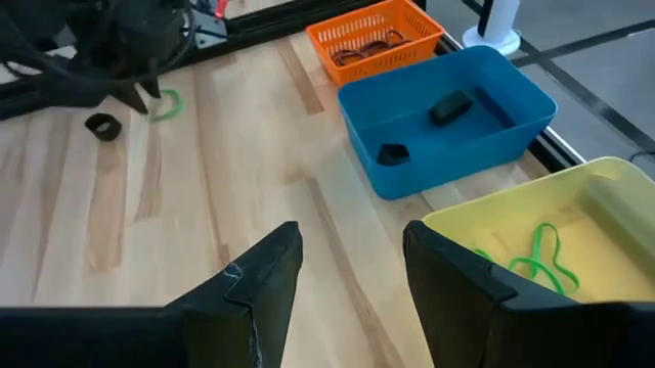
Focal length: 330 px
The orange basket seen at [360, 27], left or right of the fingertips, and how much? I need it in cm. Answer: 3.9 to the right
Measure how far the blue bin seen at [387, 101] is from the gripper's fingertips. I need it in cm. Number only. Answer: 30.8
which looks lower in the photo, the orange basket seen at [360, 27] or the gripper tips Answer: the gripper tips
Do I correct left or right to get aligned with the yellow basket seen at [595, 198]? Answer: right
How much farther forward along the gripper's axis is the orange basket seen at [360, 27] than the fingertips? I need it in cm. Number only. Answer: 43.1
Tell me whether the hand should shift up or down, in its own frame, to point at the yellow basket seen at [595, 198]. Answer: down
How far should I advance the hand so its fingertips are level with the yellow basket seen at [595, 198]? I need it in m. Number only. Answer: 0.171
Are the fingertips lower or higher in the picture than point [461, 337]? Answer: higher
